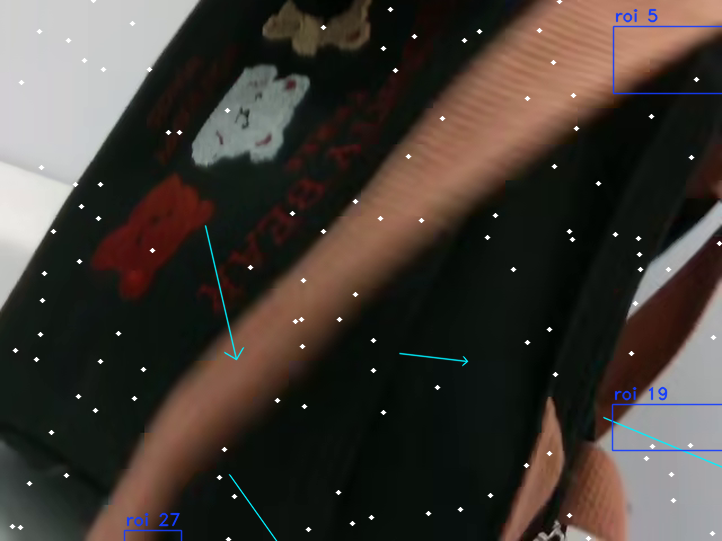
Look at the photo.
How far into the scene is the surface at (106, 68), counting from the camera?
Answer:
27 inches
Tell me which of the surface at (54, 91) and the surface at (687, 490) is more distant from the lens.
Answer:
the surface at (54, 91)
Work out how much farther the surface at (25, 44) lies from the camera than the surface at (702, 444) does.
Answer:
5 inches
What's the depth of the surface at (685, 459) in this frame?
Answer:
21 inches
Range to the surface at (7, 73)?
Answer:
26 inches
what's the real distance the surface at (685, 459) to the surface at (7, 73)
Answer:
27 inches
